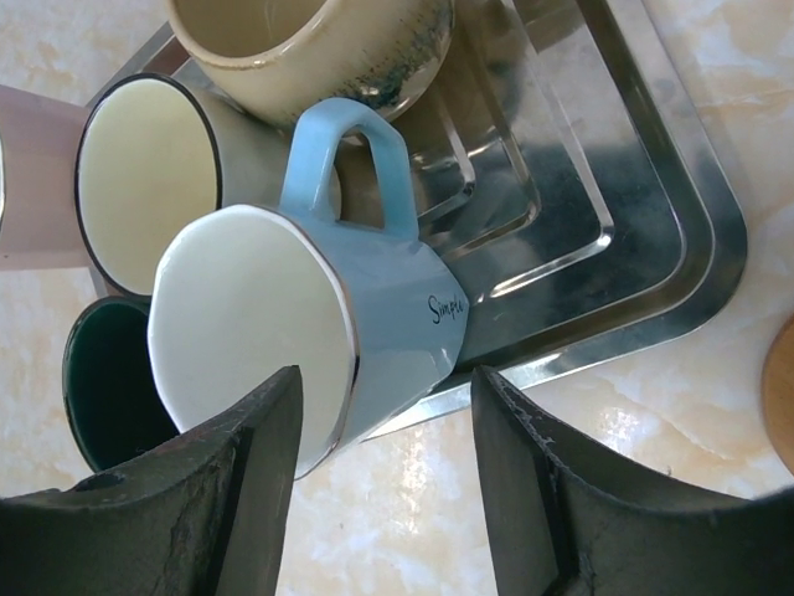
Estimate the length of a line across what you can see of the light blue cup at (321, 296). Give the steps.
True size ≈ 11.3 cm
Endpoints: (181, 430), (415, 207)
Size in the image = √((415 − 181)² + (430 − 207)²) = 323 px
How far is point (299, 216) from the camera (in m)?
0.153
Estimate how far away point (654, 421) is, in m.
0.211
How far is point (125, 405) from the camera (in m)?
0.255
